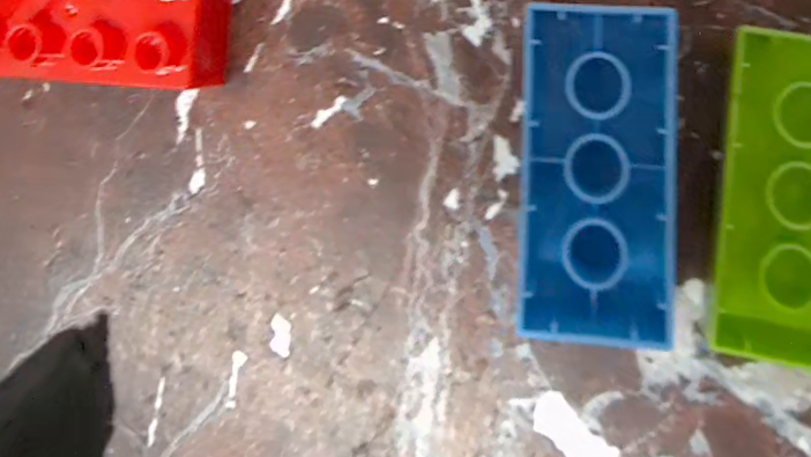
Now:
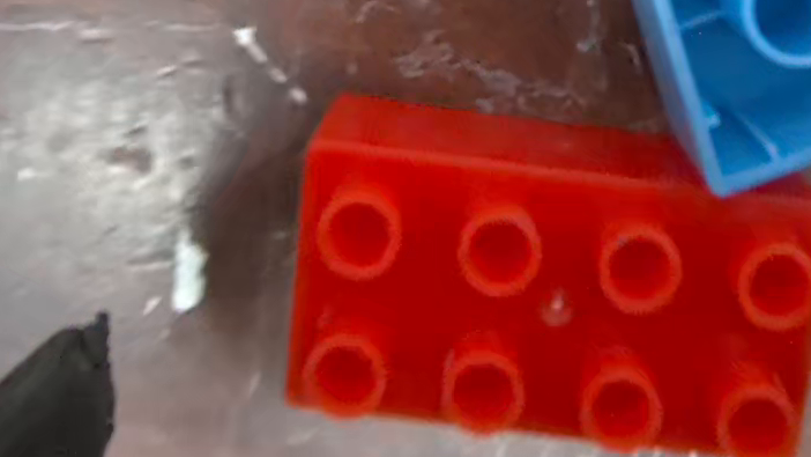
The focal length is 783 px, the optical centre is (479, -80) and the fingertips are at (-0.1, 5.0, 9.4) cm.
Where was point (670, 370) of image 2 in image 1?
[107, 26]
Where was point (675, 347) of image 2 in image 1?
[110, 13]
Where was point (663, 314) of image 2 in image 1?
out of view
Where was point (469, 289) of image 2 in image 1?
out of view
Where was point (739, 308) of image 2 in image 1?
out of view
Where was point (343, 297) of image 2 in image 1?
out of view
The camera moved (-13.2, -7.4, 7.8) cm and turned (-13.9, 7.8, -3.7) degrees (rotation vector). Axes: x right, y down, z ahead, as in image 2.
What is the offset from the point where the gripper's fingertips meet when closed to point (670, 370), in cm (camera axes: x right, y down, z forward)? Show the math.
In image 1: (107, 26)
Lens distortion: small
With the camera's turn undone = (107, 26) rotated by (13.9, -7.8, 3.7) degrees = (-34, -194)
Parallax in x = -34 - 670 = -704 px
Pixels from centre = -34 - 479 = -513 px
Depth = (focal length * move right - pixels from centre * move ahead) / parallax = (783 * (-13.2) - (-513) * 7.8) / (-704) = (-10335.6 - (-4001.4)) / (-704) = -6334.2 / (-704) = 9.0 cm
Right of the camera ~ 2.2 cm
Down from the camera ~ 4.8 cm
Offset = (right, down, depth) - fingertips = (2.2, 4.8, 9.0) - (-0.1, 5.0, 9.4) = (2.3, -0.2, -0.4) cm
Between the fingers? maybe
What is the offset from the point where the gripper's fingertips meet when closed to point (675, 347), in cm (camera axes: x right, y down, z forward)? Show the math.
In image 1: (110, 13)
Lens distortion: small
With the camera's turn undone = (110, 13) rotated by (13.9, -7.8, 3.7) degrees = (-32, -208)
Parallax in x = -32 - 675 = -707 px
Pixels from centre = -32 - 479 = -511 px
Depth = (focal length * move right - pixels from centre * move ahead) / parallax = (783 * (-13.2) - (-511) * 7.8) / (-707) = (-10335.6 - (-3985.8)) / (-707) = -6349.8 / (-707) = 9.0 cm
Right of the camera ~ 2.2 cm
Down from the camera ~ 4.6 cm
Offset = (right, down, depth) - fingertips = (2.2, 4.6, 9.0) - (-0.1, 5.0, 9.4) = (2.3, -0.4, -0.4) cm
Between the fingers? maybe
